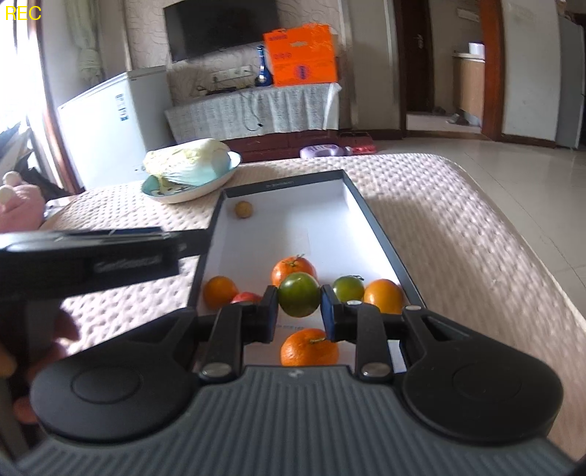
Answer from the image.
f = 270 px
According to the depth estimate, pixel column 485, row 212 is 30.8 cm from the camera.
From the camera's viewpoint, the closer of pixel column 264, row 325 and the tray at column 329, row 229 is pixel column 264, row 325.
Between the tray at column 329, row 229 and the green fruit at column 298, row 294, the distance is 20.3 cm.
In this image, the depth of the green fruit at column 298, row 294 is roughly 12.7 cm.
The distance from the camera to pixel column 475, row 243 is 26.7 cm.
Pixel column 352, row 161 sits 50.1 cm from the camera.
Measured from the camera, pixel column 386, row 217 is 33.3 cm away.
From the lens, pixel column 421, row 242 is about 28.3 cm away.
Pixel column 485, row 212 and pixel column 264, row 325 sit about 35.0 cm from each other.
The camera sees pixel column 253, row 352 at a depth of 19.7 cm.
